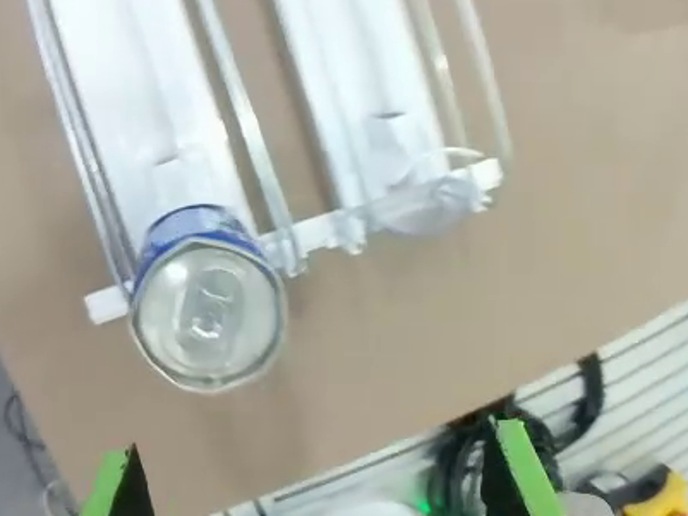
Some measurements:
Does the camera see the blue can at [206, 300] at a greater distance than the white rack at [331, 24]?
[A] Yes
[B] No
B
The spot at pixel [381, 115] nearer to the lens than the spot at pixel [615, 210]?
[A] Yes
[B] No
A
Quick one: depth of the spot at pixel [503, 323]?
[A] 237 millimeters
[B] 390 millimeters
B
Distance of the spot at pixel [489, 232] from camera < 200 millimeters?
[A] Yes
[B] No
B
